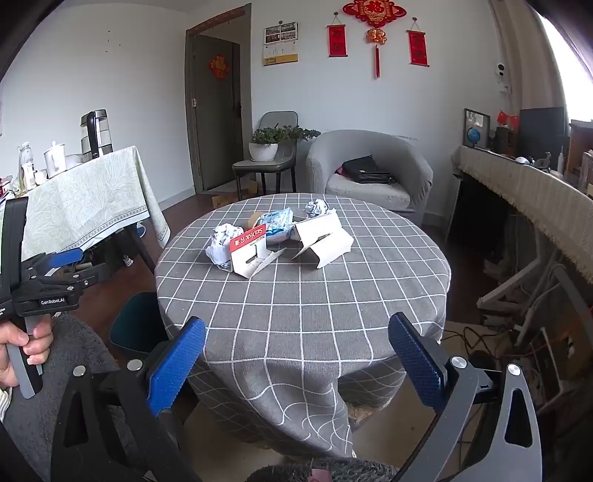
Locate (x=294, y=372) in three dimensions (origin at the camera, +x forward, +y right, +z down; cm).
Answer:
(17.7, -0.2, 10.6)

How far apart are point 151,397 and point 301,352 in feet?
0.508

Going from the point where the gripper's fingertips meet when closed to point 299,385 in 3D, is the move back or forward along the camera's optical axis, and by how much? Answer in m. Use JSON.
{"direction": "forward", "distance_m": 0.049}

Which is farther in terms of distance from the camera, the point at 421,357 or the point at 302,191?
the point at 302,191

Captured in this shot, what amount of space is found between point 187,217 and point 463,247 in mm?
2234

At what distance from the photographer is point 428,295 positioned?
0.810ft

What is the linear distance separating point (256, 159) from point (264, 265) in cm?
149.0

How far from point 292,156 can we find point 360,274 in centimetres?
152.1

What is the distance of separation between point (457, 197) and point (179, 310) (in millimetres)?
1619

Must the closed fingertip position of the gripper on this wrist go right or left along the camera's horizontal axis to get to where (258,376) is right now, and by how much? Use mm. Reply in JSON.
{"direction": "left", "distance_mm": 35}

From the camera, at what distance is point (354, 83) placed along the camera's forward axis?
1.323 m

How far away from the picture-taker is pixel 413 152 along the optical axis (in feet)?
3.741

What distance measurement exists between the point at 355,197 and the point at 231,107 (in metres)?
2.319

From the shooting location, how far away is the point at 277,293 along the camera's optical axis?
0.266m

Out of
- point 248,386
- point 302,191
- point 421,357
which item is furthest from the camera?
point 302,191

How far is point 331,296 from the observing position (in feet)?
0.853

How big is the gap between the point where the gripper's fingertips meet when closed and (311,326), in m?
0.102

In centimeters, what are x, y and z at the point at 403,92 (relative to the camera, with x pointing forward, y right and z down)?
(121.9, 77.4, -114.0)

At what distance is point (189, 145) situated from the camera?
7.113ft

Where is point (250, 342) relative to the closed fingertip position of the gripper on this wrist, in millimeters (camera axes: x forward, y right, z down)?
(73, -45, 52)

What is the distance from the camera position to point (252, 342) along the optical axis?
20.3 centimetres

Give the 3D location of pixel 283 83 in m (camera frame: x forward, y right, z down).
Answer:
(1.508, -0.104, -1.366)

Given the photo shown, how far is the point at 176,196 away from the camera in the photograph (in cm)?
219.6

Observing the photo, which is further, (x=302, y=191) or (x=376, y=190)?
(x=302, y=191)

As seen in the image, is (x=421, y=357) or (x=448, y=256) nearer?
(x=421, y=357)

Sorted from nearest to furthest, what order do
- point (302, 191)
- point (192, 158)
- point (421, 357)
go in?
1. point (421, 357)
2. point (302, 191)
3. point (192, 158)

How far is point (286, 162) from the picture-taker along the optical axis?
1.523 metres
